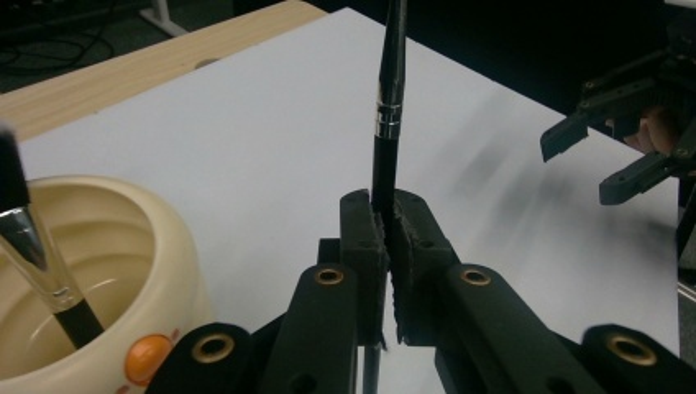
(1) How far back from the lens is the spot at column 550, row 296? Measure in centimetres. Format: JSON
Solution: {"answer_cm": 28.7}
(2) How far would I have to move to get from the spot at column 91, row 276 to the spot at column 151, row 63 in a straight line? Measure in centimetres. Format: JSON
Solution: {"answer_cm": 30.0}
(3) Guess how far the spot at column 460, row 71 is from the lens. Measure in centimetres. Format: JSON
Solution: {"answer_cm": 49.5}
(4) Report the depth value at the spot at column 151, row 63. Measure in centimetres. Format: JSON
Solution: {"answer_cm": 41.1}
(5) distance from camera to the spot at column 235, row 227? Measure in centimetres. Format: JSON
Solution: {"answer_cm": 27.0}
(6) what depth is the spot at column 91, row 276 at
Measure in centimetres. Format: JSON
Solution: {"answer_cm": 20.4}
